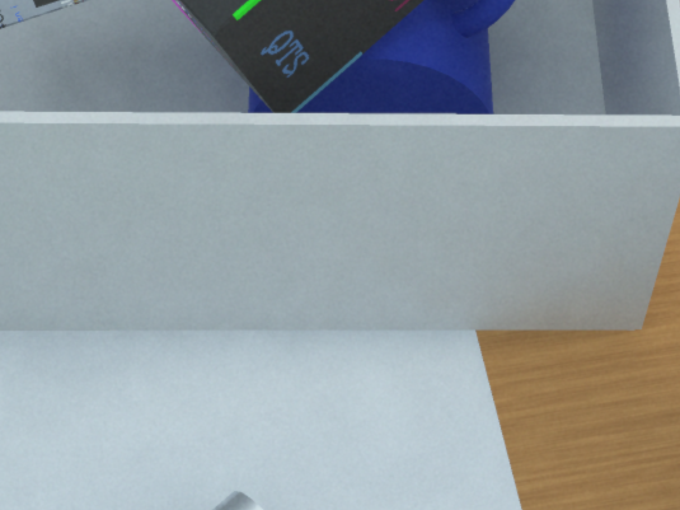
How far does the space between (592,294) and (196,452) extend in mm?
151

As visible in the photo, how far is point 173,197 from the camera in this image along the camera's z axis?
51.5 cm

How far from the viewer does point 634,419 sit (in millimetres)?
560

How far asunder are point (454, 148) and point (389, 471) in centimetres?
12.5

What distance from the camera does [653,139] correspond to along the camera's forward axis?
488 mm

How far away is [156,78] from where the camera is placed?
647 mm

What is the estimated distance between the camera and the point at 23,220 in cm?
52.6

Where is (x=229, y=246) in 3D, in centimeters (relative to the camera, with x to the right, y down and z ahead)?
(-3.7, -0.3, 53.7)

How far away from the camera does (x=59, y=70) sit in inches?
25.56

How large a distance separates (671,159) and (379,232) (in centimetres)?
10.1

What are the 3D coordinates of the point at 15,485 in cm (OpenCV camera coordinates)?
(-11.1, 7.9, 54.9)

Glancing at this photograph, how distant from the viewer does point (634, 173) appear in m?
0.502

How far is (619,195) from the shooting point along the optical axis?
512mm

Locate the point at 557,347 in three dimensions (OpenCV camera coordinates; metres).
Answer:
(0.080, 0.034, 0.577)

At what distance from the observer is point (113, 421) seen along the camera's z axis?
562mm
